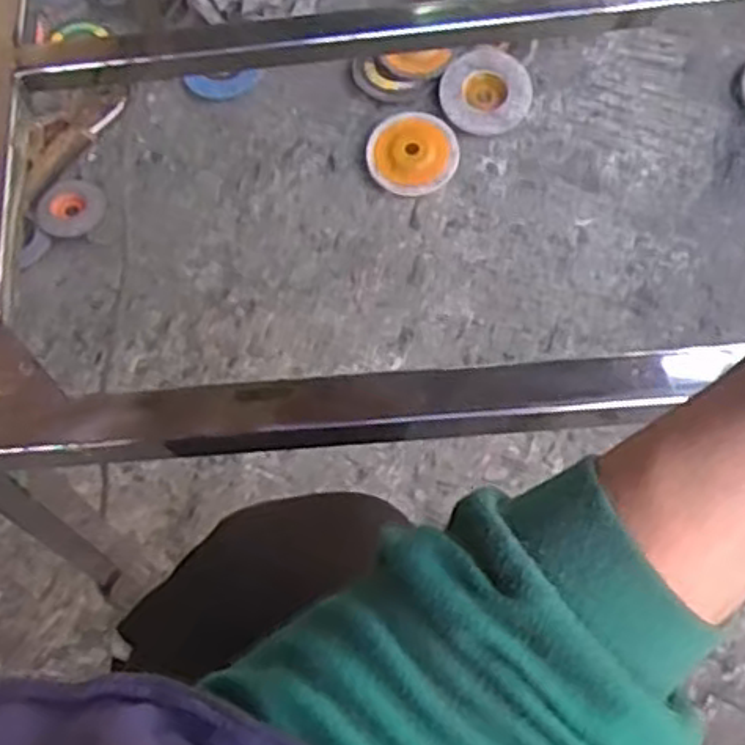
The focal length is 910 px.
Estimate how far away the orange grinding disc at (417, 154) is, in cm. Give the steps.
Edges: (364, 154), (459, 154)
True span: about 10.3 cm
Span in pixels = 459 - 364 = 95 px
Depth = focal length * true span / span in pixels = 910 * 10.3 / 95 = 98.7 cm
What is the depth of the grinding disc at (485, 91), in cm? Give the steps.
Edges: (436, 91), (533, 91)
True span: about 10.5 cm
Span in pixels = 533 - 436 = 97 px
Depth = focal length * true span / span in pixels = 910 * 10.5 / 97 = 98.5 cm
